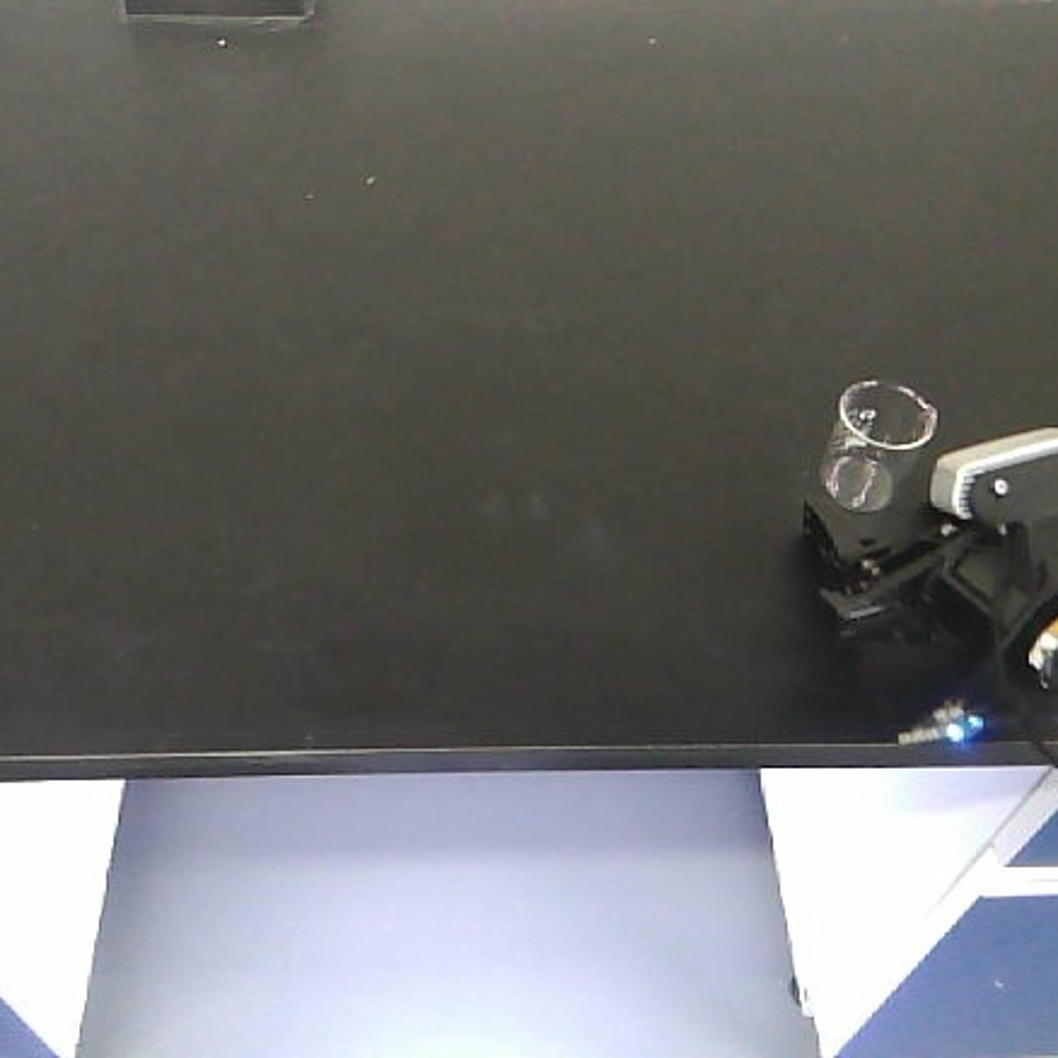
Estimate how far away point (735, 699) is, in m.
0.579
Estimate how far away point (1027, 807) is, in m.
0.707
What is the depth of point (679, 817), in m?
1.343
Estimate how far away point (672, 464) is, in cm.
66.1
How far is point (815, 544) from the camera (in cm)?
62.2
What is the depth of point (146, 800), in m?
1.366
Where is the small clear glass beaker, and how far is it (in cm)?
(878, 421), 65.2 cm
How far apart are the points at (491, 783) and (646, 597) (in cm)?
80.3
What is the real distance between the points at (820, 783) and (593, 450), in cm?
57.7
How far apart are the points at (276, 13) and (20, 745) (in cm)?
65.5
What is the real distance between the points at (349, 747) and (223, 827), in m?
0.851
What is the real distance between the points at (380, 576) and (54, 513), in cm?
18.5
